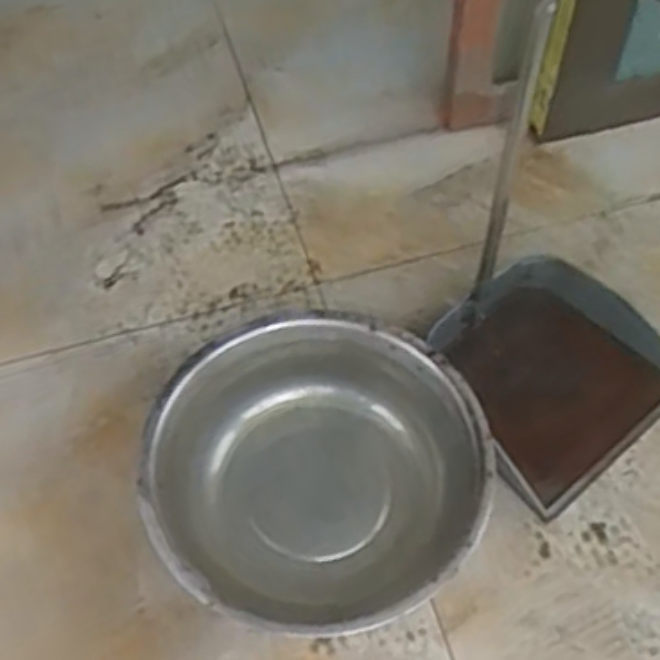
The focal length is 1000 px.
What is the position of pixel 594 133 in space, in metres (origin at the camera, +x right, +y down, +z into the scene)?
(0.388, -0.287, 1.489)

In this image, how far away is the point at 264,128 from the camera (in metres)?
1.496

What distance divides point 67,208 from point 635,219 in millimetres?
789

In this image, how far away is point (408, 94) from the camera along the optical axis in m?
1.493

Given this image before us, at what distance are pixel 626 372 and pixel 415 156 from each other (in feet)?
1.447

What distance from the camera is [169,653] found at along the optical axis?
106.0 centimetres

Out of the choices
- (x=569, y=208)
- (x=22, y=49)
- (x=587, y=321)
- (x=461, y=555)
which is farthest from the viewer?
(x=22, y=49)

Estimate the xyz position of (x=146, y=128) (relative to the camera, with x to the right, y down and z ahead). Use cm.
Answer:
(-27.3, -29.9, 149.8)

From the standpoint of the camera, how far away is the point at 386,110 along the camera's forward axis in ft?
4.900

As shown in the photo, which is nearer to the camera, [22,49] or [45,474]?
[45,474]

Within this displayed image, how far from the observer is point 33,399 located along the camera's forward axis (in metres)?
1.224

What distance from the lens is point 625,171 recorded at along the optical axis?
1455mm

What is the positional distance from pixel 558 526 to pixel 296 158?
0.643m

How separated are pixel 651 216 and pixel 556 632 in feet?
2.045

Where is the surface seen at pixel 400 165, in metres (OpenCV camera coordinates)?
(0.101, -0.235, 1.449)

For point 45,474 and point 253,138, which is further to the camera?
point 253,138

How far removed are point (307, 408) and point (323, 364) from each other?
0.053m

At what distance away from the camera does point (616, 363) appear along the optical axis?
1246mm

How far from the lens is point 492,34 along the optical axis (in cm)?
137.2

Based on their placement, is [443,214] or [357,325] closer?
[357,325]

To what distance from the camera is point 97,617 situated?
1.080m

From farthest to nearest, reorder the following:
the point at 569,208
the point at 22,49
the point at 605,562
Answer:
the point at 22,49 > the point at 569,208 > the point at 605,562

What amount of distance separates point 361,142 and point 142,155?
318 mm
